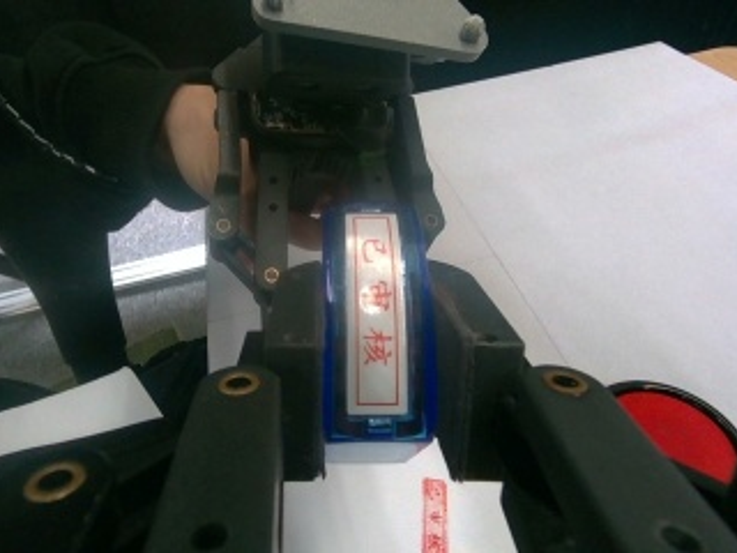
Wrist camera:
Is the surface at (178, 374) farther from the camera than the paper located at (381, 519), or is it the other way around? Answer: the surface at (178, 374)
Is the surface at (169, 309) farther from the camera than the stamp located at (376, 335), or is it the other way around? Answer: the surface at (169, 309)
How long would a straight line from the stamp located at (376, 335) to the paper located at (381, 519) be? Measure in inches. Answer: about 6.9 inches
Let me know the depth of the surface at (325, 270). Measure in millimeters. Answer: about 98 millimeters
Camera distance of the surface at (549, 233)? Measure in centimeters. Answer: about 36.0 centimeters
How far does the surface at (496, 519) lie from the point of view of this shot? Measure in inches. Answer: about 9.1 inches
